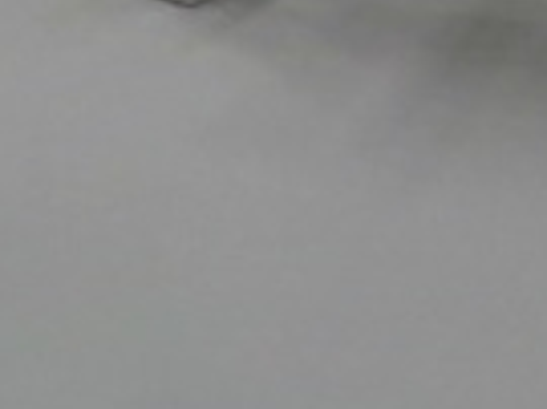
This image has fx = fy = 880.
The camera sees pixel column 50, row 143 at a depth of 30.4cm.
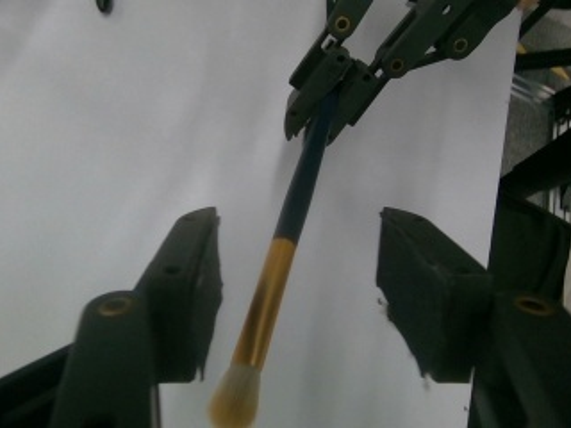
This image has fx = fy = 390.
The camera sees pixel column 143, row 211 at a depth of 17.8cm.
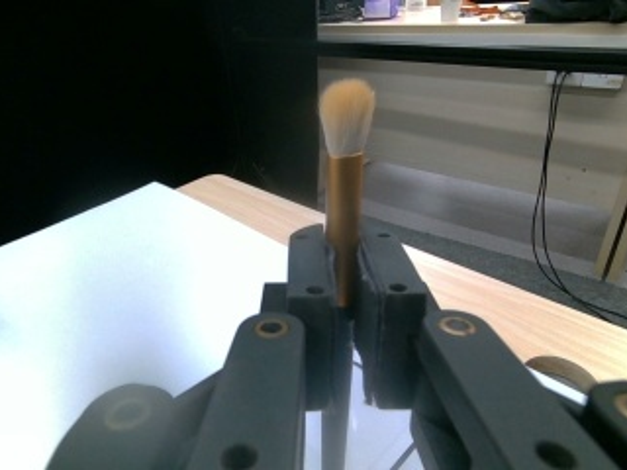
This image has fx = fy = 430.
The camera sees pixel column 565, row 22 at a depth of 109.2cm.
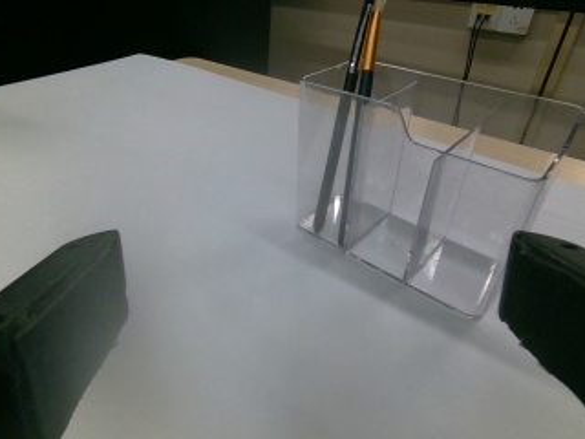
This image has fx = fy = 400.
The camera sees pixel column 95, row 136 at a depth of 38.8cm.
